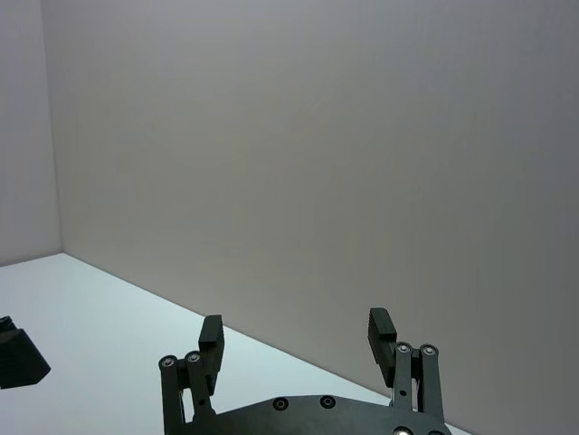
Is the separation between pixel (567, 149) and the camera under 63 centimeters? Answer: Yes
Pixel (252, 412) or pixel (507, 276), farther from camera? Answer: Pixel (507, 276)
What is the depth value of pixel (153, 369)? Answer: 46.4 centimeters
Pixel (468, 198) closer than pixel (106, 217)? Answer: Yes
